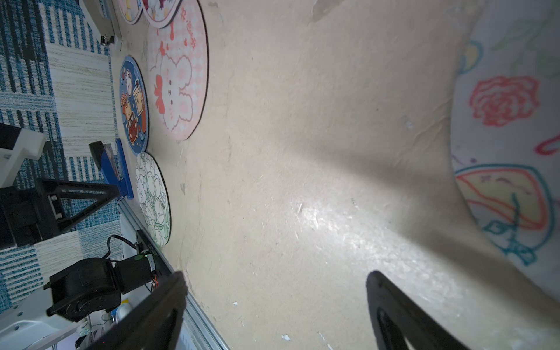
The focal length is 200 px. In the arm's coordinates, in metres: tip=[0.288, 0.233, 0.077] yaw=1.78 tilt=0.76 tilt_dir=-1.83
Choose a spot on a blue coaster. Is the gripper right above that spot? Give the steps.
Blue coaster: pixel (135, 114)
Spot straight below the gripper: (335, 238)
Error right in the picture ≈ -0.430 m
Error up in the picture ≈ 0.114 m
Picture right, in the arm's axes = (cos(yaw), sin(yaw)) = (cos(1.78), sin(1.78)) = (-0.208, 0.978)
Picture up, in the arm's axes = (-sin(yaw), cos(yaw)) = (-0.978, -0.208)
Move = error right · picture right + error up · picture up = -0.430 · (-0.208, 0.978) + 0.114 · (-0.978, -0.208) = (-0.022, -0.444) m
Target = tip + move = (0.288, 0.233) + (-0.022, -0.444) = (0.266, -0.211) m
Distance to move = √((-0.022)² + (-0.444)²) = 0.445 m
Lined up (within 0.02 m)? 0.445 ≥ 0.02, so no
